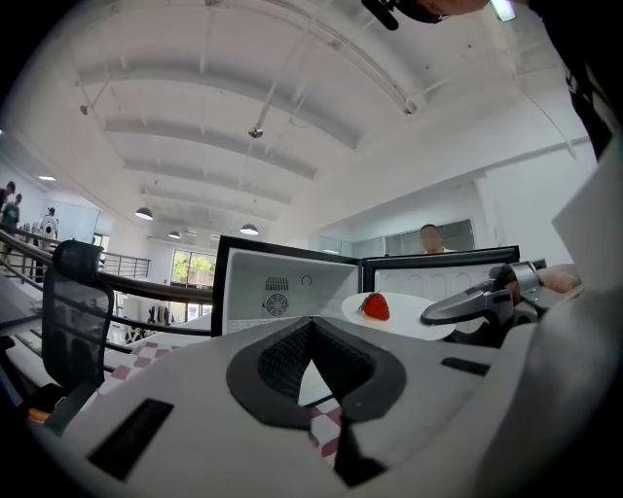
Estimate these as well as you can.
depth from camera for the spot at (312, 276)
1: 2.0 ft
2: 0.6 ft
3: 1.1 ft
1
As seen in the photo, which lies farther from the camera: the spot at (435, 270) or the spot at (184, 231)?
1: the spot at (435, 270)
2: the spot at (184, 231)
2
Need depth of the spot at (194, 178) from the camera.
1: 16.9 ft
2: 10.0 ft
2
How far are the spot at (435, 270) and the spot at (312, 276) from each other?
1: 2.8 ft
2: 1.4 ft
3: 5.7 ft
2
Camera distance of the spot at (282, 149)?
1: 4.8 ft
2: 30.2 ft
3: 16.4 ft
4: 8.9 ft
4
